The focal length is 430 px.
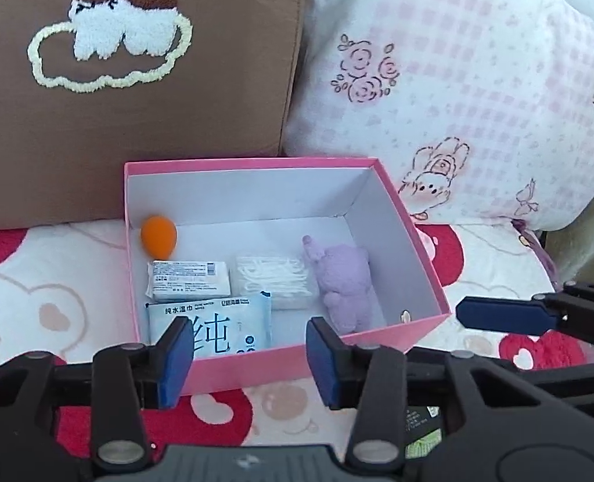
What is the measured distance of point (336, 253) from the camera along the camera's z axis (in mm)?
481

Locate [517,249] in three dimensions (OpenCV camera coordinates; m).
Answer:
(0.365, 0.016, 0.651)

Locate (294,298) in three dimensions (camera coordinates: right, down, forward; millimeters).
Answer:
(-2, 61, 462)

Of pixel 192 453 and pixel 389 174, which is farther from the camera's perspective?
pixel 389 174

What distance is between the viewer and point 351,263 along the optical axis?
48.1cm

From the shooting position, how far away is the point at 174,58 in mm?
355

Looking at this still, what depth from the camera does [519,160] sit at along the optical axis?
589mm

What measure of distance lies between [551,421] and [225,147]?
0.413 meters

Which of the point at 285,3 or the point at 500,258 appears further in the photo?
the point at 500,258

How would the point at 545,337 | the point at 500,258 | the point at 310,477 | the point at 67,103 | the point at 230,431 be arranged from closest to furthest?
the point at 310,477, the point at 67,103, the point at 230,431, the point at 545,337, the point at 500,258

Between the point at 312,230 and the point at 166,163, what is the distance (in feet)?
0.698

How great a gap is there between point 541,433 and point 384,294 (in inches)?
17.53

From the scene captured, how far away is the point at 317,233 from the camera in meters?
0.549

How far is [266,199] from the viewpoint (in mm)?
502

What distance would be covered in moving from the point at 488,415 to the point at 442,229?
587 mm

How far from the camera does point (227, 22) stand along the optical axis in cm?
35.7

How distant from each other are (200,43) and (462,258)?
0.456 metres

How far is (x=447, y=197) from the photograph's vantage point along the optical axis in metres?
0.597

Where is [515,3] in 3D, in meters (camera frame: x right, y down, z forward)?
(0.272, -0.276, 0.414)

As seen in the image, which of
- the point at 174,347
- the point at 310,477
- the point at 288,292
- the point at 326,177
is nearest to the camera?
the point at 310,477

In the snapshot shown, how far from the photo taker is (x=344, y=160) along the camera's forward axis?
1.590 ft

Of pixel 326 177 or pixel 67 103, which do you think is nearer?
pixel 67 103

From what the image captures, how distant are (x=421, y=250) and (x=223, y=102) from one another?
24.9cm
